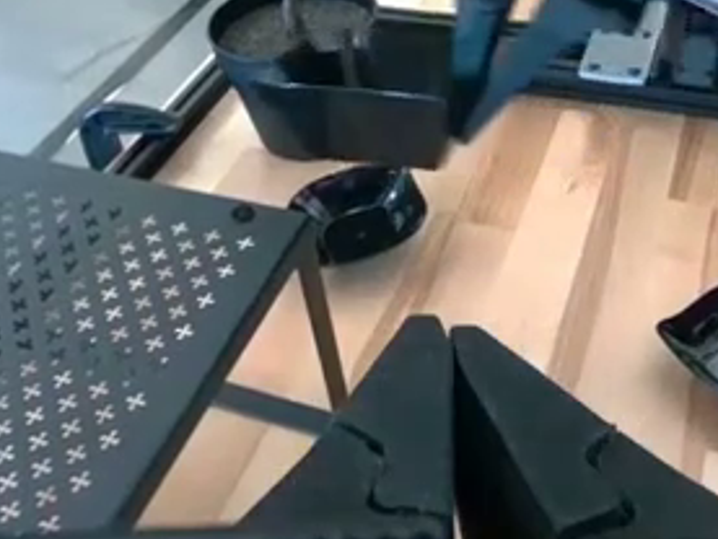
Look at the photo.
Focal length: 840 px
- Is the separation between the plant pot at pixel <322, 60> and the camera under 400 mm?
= No
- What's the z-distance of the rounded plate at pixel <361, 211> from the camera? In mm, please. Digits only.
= 531
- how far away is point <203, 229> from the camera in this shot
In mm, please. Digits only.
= 351
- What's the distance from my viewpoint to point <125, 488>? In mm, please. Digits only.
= 270
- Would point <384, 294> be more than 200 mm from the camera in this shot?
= Yes
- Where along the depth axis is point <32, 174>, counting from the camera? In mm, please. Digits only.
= 391
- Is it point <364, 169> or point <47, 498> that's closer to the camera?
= point <47, 498>
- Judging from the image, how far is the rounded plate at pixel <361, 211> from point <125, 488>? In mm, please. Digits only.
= 291
